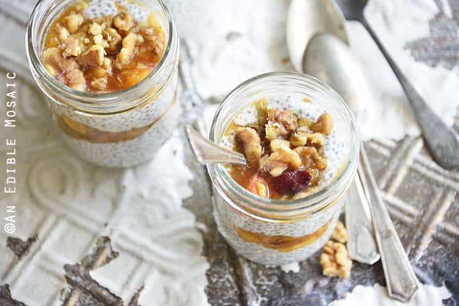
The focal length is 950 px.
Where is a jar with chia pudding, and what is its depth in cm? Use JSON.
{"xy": [282, 166], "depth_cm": 45.8}
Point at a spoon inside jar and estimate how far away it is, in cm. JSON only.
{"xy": [211, 150], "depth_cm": 45.2}
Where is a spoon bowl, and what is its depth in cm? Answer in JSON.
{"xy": [338, 70], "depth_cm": 54.3}
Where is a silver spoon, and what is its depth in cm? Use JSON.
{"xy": [379, 214], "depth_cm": 51.6}
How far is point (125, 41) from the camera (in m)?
0.50
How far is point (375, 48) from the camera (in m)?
0.57
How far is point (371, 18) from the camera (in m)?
0.57
